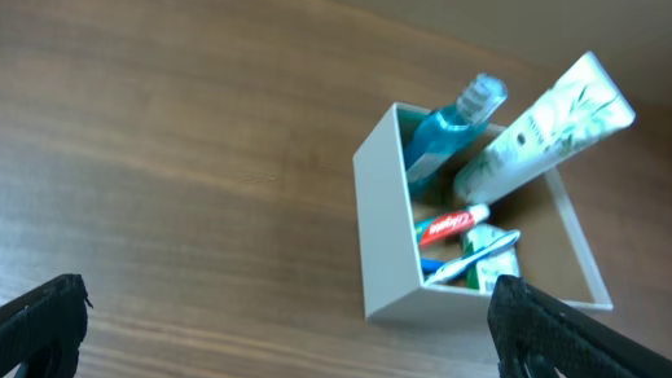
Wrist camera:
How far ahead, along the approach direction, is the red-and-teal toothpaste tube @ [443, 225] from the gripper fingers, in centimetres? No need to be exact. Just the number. 29
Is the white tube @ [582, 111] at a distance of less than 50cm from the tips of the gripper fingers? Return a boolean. True
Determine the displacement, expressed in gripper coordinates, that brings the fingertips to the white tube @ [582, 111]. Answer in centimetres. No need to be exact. right by 25, down by 6, forward by 26
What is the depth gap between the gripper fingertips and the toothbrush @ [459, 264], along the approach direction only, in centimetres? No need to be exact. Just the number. 26
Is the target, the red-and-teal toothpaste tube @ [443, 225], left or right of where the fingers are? right
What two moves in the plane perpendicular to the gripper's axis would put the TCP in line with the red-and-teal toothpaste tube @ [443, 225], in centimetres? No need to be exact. right by 16, down by 20
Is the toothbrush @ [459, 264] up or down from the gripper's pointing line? down
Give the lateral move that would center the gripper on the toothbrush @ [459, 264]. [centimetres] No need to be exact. right by 17
